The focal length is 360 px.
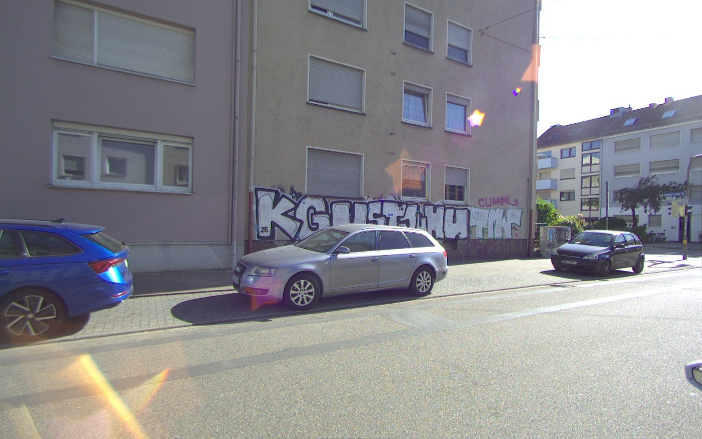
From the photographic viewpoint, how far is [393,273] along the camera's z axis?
761cm

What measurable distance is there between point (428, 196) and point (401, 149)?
6.84 feet

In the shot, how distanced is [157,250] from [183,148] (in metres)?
2.62

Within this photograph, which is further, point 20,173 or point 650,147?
point 650,147

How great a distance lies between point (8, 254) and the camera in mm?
4488

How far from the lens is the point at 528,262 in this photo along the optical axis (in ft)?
45.8

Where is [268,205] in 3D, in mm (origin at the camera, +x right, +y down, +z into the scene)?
(-2489, -465, 10589)

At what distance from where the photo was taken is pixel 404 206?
12970 mm

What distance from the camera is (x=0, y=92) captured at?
7597 mm

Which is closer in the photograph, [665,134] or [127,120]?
[127,120]

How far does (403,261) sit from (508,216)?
34.4 ft

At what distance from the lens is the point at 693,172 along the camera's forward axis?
36.7 meters

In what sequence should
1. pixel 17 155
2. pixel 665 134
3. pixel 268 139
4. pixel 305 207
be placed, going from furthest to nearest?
1. pixel 665 134
2. pixel 305 207
3. pixel 268 139
4. pixel 17 155

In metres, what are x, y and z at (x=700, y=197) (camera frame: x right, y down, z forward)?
(34.84, -2.35, 36.14)

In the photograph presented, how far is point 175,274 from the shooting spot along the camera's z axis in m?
8.62

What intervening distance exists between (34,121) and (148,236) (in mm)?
3284

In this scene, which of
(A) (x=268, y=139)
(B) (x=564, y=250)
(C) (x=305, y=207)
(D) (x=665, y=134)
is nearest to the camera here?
(A) (x=268, y=139)

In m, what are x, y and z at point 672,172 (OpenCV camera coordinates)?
(33.77, -5.06, 38.13)

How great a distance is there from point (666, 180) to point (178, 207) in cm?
4235

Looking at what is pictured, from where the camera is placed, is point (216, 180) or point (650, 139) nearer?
point (216, 180)

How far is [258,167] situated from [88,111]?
4083 millimetres

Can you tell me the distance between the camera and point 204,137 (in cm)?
958

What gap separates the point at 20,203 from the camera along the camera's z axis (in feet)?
25.5
